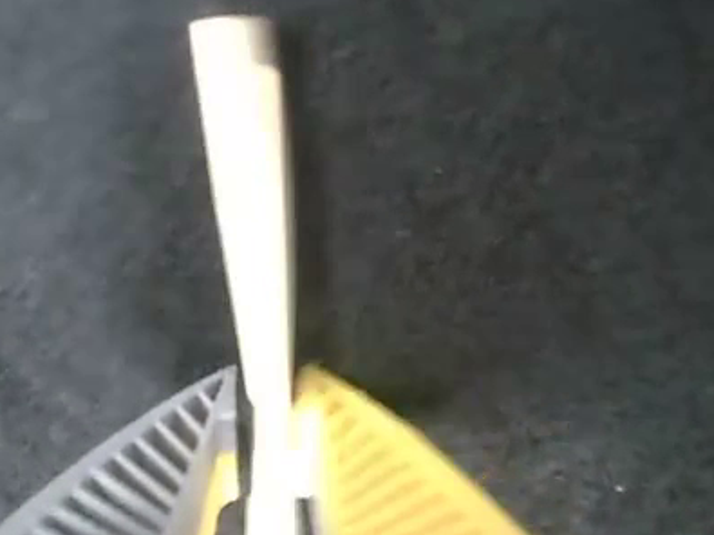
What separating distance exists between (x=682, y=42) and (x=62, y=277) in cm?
8.4

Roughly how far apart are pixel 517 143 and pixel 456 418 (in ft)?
0.133

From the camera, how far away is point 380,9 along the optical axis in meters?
0.099

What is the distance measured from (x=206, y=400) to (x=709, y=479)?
0.240 feet

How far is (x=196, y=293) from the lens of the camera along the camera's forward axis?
111 mm

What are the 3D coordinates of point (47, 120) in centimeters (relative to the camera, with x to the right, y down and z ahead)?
(-3.9, -1.9, 10.1)

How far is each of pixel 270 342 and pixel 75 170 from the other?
1.37 inches

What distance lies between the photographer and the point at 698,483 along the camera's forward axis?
0.407ft

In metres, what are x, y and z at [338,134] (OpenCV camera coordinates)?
(-0.002, -0.017, 0.105)

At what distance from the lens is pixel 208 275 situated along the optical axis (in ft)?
0.363

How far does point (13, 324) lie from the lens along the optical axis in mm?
112

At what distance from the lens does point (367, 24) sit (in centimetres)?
9.9

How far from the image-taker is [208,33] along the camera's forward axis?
3.88 inches

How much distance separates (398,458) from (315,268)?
1.07 inches

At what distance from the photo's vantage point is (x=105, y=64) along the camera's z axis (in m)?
0.099

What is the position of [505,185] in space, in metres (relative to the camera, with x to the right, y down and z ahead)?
(0.019, -0.011, 0.107)

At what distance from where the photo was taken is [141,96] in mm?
101
